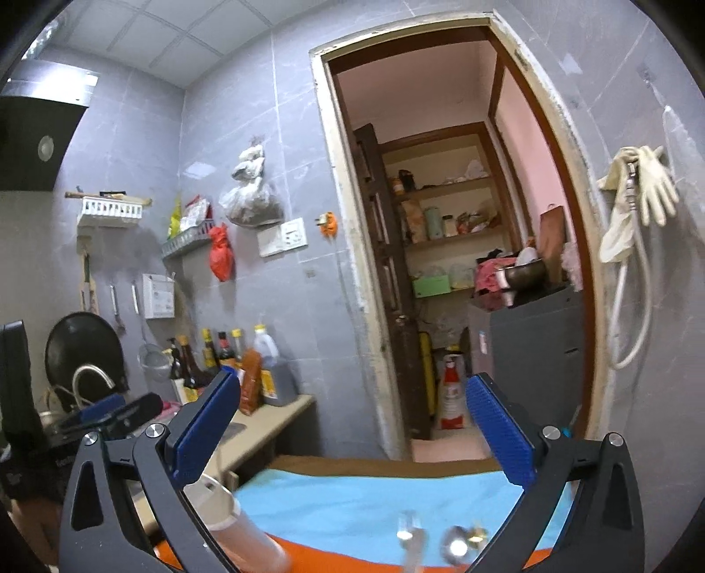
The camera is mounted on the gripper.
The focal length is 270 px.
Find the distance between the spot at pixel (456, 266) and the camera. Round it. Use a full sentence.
The distance from the camera to the spot at pixel (456, 266) is 191 cm.
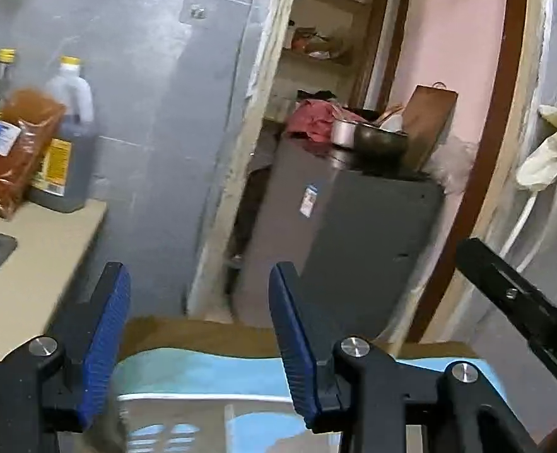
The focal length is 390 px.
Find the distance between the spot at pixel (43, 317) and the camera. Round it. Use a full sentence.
The distance from the camera to the spot at pixel (43, 317) is 34 cm.
